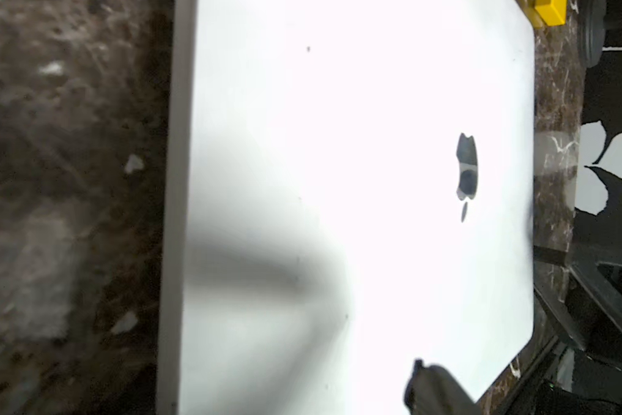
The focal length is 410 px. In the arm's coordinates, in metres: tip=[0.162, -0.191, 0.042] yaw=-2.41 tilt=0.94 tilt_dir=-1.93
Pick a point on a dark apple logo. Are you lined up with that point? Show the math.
Dark apple logo: at (466, 147)
Going straight down, the gripper lands at: (263, 367)
Gap right in the picture ≈ 0.134 m
Gap up in the picture ≈ 0.042 m
Picture right, in the arm's axes = (cos(yaw), sin(yaw)) = (cos(-2.41), sin(-2.41)) = (-0.744, -0.668)
Picture up, in the arm's axes = (-sin(yaw), cos(yaw)) = (0.668, -0.744)
Move = gap right × picture right + gap up × picture up = 0.134 × (-0.744, -0.668) + 0.042 × (0.668, -0.744) = (-0.072, -0.121) m
Goal = tip + move = (0.162, -0.191) + (-0.072, -0.121) = (0.090, -0.312) m
Length of the move = √((-0.072)² + (-0.121)²) = 0.141 m
Lined up (within 0.02 m)? 0.141 ≥ 0.02, so no
